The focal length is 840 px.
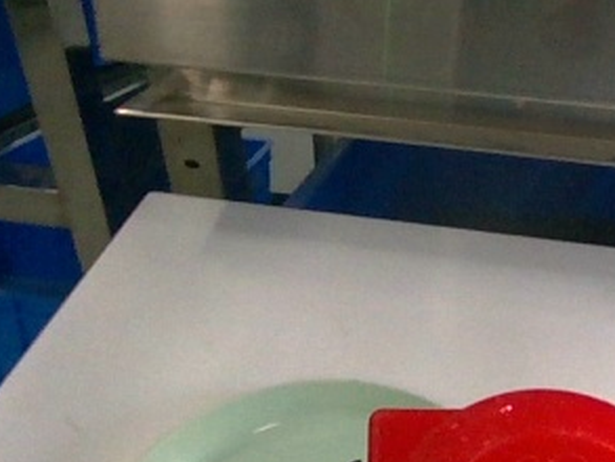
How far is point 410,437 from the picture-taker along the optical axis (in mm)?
80

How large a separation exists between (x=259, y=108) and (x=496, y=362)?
0.202 m

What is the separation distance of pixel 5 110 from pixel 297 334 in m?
0.523

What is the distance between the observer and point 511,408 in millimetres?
76

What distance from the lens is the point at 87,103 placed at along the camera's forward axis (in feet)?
2.217

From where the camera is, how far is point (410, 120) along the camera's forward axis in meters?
0.469

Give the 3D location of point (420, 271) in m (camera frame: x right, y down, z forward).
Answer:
(0.069, 0.025, 0.504)

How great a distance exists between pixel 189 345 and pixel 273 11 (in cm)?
18.3

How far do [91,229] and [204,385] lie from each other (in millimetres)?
327

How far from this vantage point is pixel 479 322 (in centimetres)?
46.5

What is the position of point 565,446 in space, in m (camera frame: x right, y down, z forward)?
(0.023, 0.019, 0.071)

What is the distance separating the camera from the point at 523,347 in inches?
17.51

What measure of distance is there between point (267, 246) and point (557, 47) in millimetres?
217

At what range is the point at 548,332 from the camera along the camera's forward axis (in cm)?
45.3

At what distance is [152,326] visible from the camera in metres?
0.482

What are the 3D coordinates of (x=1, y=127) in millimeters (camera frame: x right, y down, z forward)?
(-306, -103, 910)

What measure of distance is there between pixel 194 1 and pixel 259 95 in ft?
0.215

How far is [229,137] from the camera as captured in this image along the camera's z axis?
0.701m
